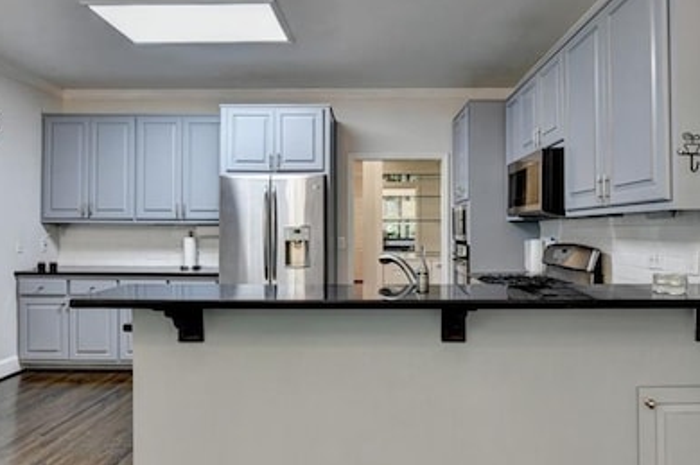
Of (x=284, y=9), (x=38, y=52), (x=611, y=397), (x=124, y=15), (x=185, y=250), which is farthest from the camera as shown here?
(x=185, y=250)

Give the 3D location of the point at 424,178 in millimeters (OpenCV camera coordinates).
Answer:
(1016, -735, 7633)

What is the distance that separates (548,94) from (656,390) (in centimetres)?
196

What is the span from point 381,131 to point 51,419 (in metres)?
3.57

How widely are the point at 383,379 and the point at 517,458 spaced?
0.57 meters

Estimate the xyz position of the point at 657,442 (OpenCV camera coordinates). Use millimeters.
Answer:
(1115, 758, 2043)

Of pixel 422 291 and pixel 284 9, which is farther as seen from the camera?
pixel 284 9

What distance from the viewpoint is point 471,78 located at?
4.99 m

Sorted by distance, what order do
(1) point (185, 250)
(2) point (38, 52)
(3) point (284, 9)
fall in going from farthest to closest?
1. (1) point (185, 250)
2. (2) point (38, 52)
3. (3) point (284, 9)

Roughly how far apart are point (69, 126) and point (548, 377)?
15.9 feet

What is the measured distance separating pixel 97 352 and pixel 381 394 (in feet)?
12.2

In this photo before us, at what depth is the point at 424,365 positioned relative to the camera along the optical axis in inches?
81.9

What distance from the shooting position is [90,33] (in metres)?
3.91

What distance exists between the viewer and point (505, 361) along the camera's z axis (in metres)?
2.07

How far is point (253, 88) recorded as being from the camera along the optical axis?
5362 millimetres

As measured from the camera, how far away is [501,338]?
2.07m

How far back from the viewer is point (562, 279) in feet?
12.6

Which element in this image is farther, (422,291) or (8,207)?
(8,207)

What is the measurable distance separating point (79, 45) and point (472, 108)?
3049 mm

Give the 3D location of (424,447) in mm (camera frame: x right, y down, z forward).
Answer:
(274, 785, 2083)

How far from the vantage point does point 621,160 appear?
7.93 feet

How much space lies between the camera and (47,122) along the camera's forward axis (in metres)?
5.26

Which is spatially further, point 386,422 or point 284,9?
point 284,9
